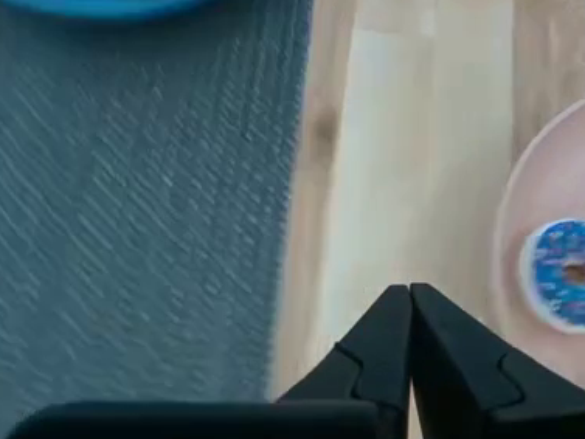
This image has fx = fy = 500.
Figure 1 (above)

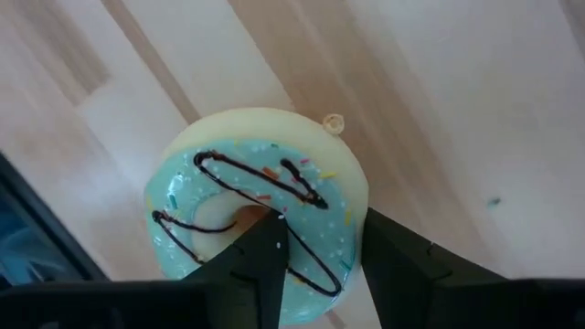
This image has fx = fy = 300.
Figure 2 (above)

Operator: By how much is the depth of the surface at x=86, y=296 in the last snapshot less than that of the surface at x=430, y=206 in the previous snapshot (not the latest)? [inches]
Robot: 7.8 inches
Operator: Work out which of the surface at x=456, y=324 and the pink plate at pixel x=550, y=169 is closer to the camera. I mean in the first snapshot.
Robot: the surface at x=456, y=324
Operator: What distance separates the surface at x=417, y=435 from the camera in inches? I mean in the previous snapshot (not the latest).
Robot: 8.0 inches
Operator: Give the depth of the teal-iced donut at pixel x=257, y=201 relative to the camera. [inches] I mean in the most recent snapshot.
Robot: 3.5 inches
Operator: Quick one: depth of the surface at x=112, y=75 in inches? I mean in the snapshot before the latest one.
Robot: 10.6 inches
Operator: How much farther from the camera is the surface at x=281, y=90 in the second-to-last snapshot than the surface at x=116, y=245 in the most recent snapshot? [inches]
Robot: 4.2 inches
